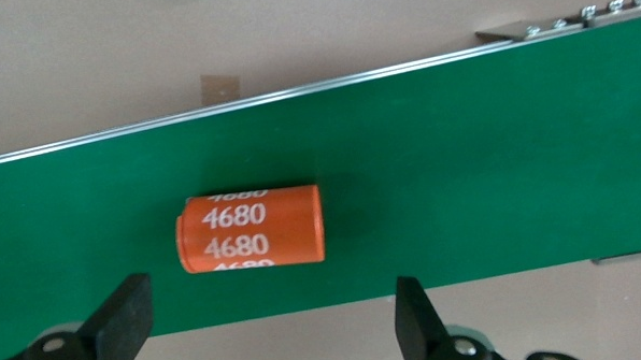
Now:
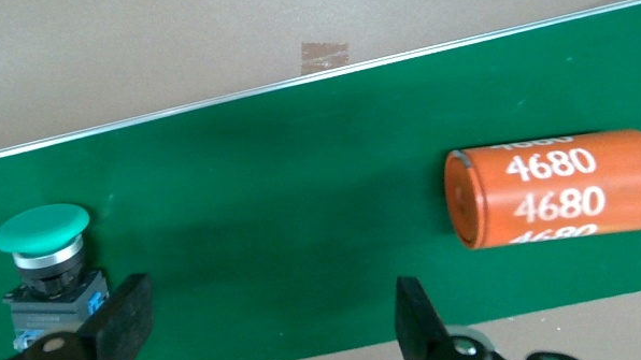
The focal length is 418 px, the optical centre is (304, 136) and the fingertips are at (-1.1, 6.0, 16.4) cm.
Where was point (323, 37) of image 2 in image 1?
[217, 70]
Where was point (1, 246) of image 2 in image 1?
out of view
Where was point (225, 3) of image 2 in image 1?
[131, 43]
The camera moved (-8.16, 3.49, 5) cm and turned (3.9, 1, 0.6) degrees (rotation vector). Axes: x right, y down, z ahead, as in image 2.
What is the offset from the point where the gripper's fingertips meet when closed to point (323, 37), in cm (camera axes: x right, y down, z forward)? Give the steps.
In image 1: (217, 70)
Lens distortion: small
Corrected for the turn = (217, 70) rotated by (-3.9, -1, -0.6) degrees = (210, 100)
Parallax in x = 210 − 323 = -113 px
Pixels from centre = 210 − 304 = -94 px
Depth = (focal length × move right − pixels from centre × move ahead) / parallax = (418 × (-8.16) − (-94) × 5) / (-113) = (-3410.88 − (-470)) / (-113) = -2940.88 / (-113) = 26.0 cm
Right of the camera = (x − centre x) × depth / focal length = (323 − 304) × 26.0 / 418 = 1.2 cm
Down from the camera = (y − centre y) × depth / focal length = (37 − 136) × 26.0 / 418 = -6.2 cm
Offset = (right, down, depth) − fingertips = (1.2, -6.2, 26.0) − (-1.1, 6.0, 16.4) = (2.3, -12.2, 9.6) cm
Between the fingers? no
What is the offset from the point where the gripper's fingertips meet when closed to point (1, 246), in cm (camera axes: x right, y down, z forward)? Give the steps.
In image 1: out of view, so can't triangulate
Depth ≈ 18.5 cm
Right of the camera ≈ -13.6 cm
Down from the camera ≈ 5.0 cm
Offset = (right, down, depth) − fingertips = (-13.6, 5.0, 18.5) − (-1.1, 6.0, 16.4) = (-12.5, -1.0, 2.1) cm
Between the fingers? no
